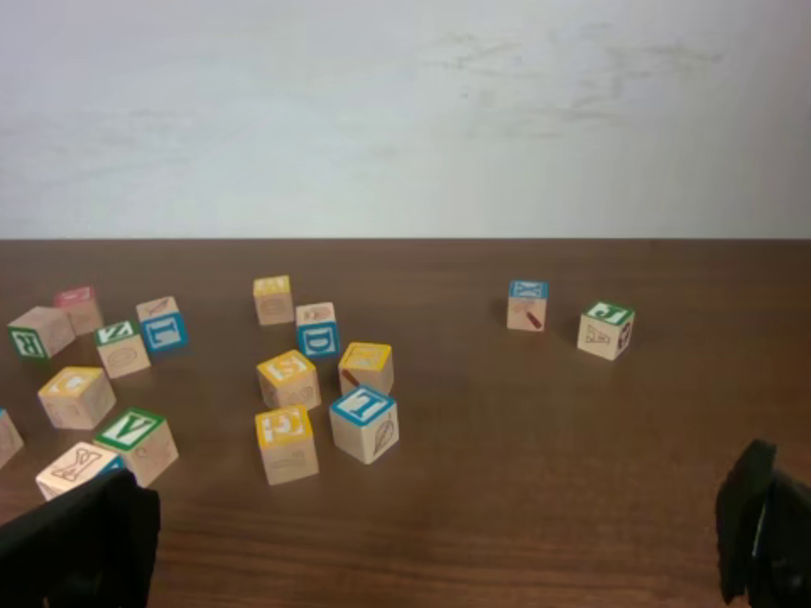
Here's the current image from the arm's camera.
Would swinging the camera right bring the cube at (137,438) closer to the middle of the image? No.
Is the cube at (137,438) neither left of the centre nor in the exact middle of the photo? No.
